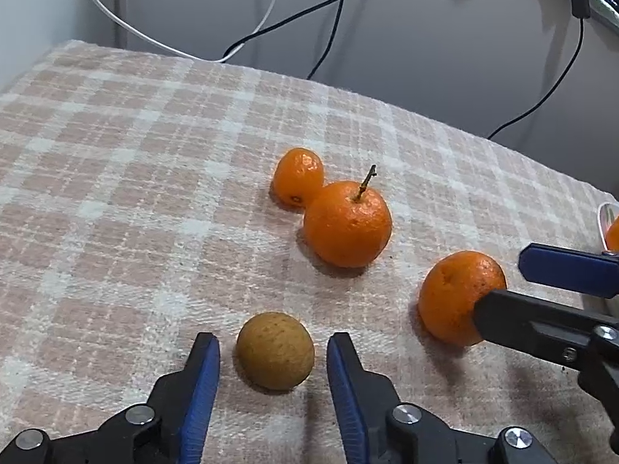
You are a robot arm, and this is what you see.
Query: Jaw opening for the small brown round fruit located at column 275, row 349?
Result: 2.5 cm wide.
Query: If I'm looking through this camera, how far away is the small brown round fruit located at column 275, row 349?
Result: Around 11.4 cm.
